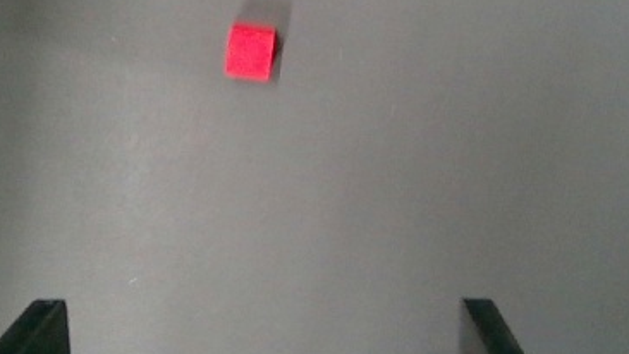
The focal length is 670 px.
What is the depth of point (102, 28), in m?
0.56
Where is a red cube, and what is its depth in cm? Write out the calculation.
Pixel: (250, 52)
Opposite edges: (247, 80), (254, 27)
Span in pixels = √((254 − 247)² + (80 − 27)²) = 53 px
True span ≈ 4.3 cm
Depth = focal length × true span ÷ span in pixels = 670 × 4.3 ÷ 53 = 54.4 cm
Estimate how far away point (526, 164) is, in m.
0.59
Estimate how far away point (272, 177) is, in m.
0.60
